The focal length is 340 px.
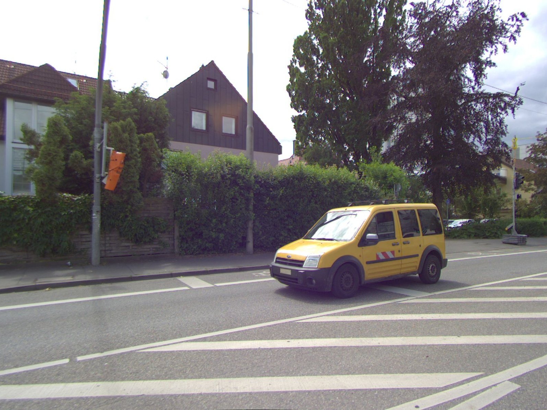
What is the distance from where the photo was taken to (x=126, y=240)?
10.6 m

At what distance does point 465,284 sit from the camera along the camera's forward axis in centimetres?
714

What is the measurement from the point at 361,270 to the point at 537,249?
12728mm

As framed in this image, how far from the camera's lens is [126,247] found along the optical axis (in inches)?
419

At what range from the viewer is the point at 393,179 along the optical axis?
17606 millimetres

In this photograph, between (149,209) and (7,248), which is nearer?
(7,248)

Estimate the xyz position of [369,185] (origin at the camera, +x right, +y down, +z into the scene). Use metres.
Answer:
(4.44, -0.87, 15.80)

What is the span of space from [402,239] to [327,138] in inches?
1033

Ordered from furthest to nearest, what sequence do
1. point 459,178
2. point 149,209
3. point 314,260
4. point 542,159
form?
point 542,159, point 459,178, point 149,209, point 314,260

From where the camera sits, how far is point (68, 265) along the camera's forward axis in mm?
8936

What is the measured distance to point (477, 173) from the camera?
26.0m

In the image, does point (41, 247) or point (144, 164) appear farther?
point (144, 164)

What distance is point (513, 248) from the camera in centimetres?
1603

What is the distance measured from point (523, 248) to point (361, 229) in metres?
11.8

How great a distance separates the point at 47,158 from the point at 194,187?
423cm

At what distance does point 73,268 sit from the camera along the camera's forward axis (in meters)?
8.52

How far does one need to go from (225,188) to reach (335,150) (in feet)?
76.6

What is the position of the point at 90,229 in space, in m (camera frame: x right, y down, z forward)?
(-5.35, 0.67, 9.60)

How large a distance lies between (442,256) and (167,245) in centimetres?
824

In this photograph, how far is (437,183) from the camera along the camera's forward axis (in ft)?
85.2

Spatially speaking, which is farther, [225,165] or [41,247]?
[225,165]

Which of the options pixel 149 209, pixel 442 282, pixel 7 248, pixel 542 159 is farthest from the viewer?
pixel 542 159

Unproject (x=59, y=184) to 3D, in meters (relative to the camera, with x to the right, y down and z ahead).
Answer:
(-7.82, -0.72, 12.02)
